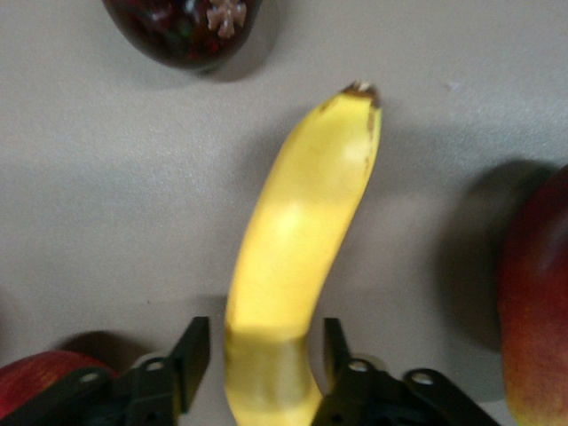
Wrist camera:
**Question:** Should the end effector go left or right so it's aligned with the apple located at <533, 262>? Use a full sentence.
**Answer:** To line up with the apple located at <533, 262>, the gripper must shift right.

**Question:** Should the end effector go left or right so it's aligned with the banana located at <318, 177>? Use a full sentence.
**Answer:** To line up with the banana located at <318, 177>, the gripper must shift right.

